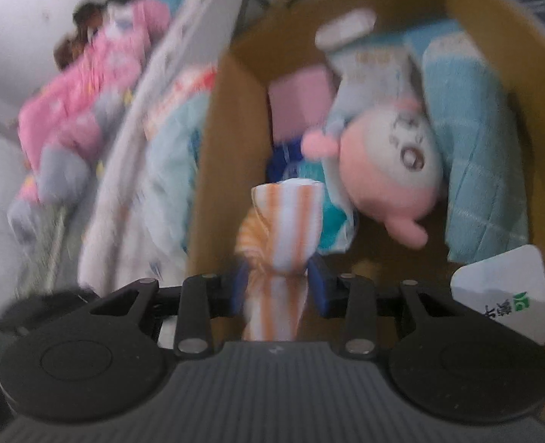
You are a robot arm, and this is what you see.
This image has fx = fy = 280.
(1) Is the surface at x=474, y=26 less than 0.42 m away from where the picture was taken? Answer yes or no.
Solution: yes
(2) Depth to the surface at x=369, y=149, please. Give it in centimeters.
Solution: The surface at x=369, y=149 sits about 19.6 cm away.
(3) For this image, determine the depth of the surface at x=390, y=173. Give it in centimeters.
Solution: Somewhere near 18.6 cm.
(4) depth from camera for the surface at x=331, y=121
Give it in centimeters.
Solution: Close to 26.6 cm.
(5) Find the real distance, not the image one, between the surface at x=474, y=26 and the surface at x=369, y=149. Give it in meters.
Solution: It's about 0.179 m.
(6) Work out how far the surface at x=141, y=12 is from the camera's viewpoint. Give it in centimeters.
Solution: Approximately 81.2 cm.
